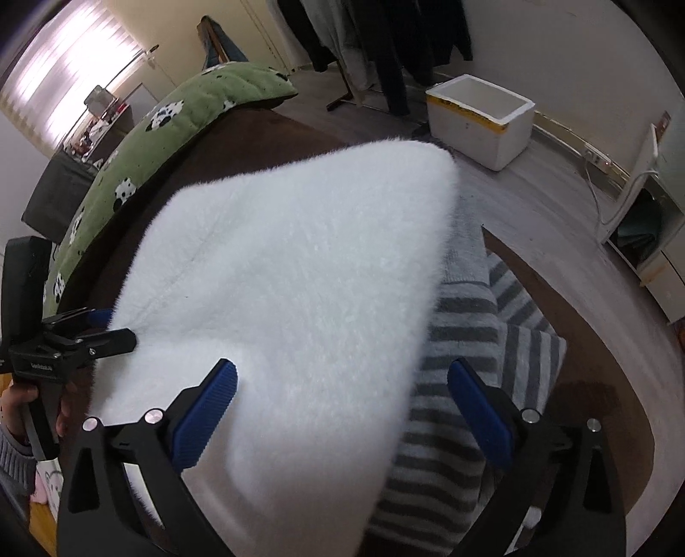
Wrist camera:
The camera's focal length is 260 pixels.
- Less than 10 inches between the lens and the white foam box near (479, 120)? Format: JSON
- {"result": false}
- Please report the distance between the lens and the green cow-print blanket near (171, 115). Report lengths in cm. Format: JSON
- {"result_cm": 45.1}
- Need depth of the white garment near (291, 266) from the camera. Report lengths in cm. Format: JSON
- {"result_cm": 14.8}
